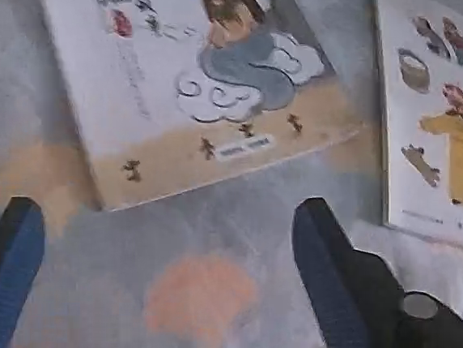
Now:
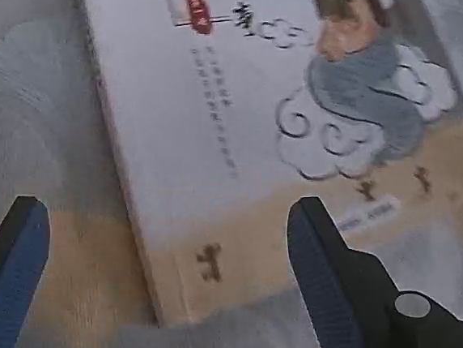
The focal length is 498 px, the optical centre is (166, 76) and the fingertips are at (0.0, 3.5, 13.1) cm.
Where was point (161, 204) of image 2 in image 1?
[100, 136]
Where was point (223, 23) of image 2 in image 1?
[139, 29]
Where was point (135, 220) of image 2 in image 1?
[84, 145]
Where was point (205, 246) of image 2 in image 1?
[129, 160]
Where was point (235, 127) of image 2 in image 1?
[148, 91]
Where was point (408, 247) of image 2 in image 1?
[283, 169]
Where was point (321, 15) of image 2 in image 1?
[211, 19]
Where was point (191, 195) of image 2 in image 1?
[119, 131]
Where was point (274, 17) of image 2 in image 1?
[175, 23]
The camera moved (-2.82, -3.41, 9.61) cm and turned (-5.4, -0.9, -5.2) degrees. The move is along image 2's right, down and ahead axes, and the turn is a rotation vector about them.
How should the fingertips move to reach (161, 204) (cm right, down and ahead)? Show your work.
Same point in image 1: (100, 136)
Lens distortion: small
Corrected for the turn = (100, 136) rotated by (5.4, 0.9, 5.2) degrees = (105, 83)
Parallax in y = 83 − 204 = -121 px
Pixels from centre = 83 − 76 = 7 px
Depth = (focal length × move down − pixels from centre × move ahead) ÷ parallax = (498 × (-3.41) − 7 × 9.61) ÷ (-121) = (-1698.18 − 67.27) ÷ (-121) = -1765.45 ÷ (-121) = 14.6 cm
Right of the camera = (x − centre x) × depth ÷ focal length = (161 − 166) × 14.6 ÷ 498 = -0.1 cm
Down from the camera = (y − centre y) × depth ÷ focal length = (204 − 76) × 14.6 ÷ 498 = 3.8 cm
Offset = (right, down, depth) − fingertips = (-0.1, 3.8, 14.6) − (0.0, 3.5, 13.1) = (-0.1, 0.3, 1.5) cm
Between the fingers? maybe
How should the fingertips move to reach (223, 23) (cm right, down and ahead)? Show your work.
Same point in image 1: (139, 29)
Lens distortion: small
Corrected for the turn = (139, 29) rotated by (5.4, 0.9, 5.2) degrees = (153, -21)
Parallax in x = 153 − 223 = -70 px
Pixels from centre = 153 − 166 = -13 px
Depth = (focal length × move right − pixels from centre × move ahead) ÷ parallax = (498 × (-2.82) − (-13) × 9.61) ÷ (-70) = (-1404.36 − (-124.93)) ÷ (-70) = -1279.43 ÷ (-70) = 18.3 cm
Right of the camera = (x − centre x) × depth ÷ focal length = (223 − 166) × 18.3 ÷ 498 = 2.1 cm
Down from the camera = (y − centre y) × depth ÷ focal length = (23 − 76) × 18.3 ÷ 498 = -1.9 cm
Offset = (right, down, depth) − fingertips = (2.1, -1.9, 18.3) − (0.0, 3.5, 13.1) = (2.1, -5.4, 5.2) cm
Between the fingers? no
